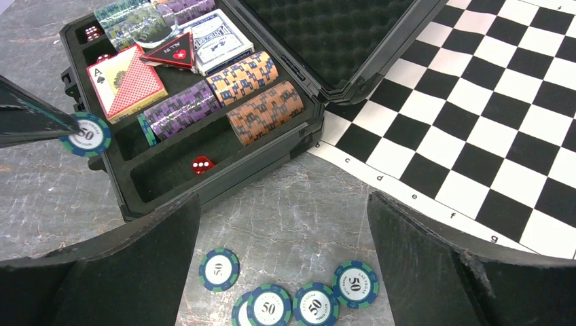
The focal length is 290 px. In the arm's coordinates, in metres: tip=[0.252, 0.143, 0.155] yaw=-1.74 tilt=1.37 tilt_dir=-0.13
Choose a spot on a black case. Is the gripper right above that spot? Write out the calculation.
Black case: pixel (151, 174)
Going straight down, the gripper lands at: (309, 251)
Error right in the picture ≈ -0.149 m
Error up in the picture ≈ 0.069 m
Picture right, in the arm's axes = (cos(yaw), sin(yaw)) = (cos(-1.74), sin(-1.74)) = (-0.168, -0.986)
Picture up, in the arm's axes = (-sin(yaw), cos(yaw)) = (0.986, -0.168)
Move = error right × picture right + error up × picture up = -0.149 × (-0.168, -0.986) + 0.069 × (0.986, -0.168) = (0.093, 0.135) m
New position = tip + move = (0.252, 0.143) + (0.093, 0.135) = (0.345, 0.278) m
Distance to move = √(0.093² + 0.135²) = 0.164 m
Lined up (within 0.02 m)? 0.164 ≥ 0.02, so no
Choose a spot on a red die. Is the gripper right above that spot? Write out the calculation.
Red die: pixel (202, 164)
Going straight down, the gripper lands at: (309, 251)
Error right in the picture ≈ -0.092 m
Error up in the picture ≈ 0.071 m
Picture right, in the arm's axes = (cos(yaw), sin(yaw)) = (cos(-1.74), sin(-1.74)) = (-0.168, -0.986)
Picture up, in the arm's axes = (-sin(yaw), cos(yaw)) = (0.986, -0.168)
Move = error right × picture right + error up × picture up = -0.092 × (-0.168, -0.986) + 0.071 × (0.986, -0.168) = (0.085, 0.079) m
New position = tip + move = (0.252, 0.143) + (0.085, 0.079) = (0.337, 0.222) m
Distance to move = √(0.085² + 0.079²) = 0.116 m
Lined up (within 0.02 m)? 0.116 ≥ 0.02, so no
